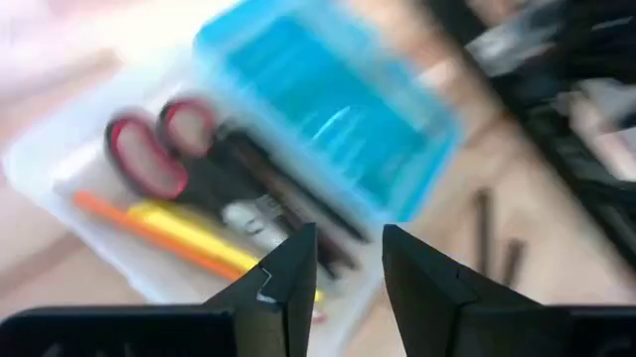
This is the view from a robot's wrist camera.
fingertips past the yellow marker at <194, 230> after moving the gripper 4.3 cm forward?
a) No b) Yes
a
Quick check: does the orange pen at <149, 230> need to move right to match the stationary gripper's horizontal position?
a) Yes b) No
a
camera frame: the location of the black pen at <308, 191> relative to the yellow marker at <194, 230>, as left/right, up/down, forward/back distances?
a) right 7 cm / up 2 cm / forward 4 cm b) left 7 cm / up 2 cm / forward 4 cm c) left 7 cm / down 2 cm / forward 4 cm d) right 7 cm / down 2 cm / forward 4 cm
a
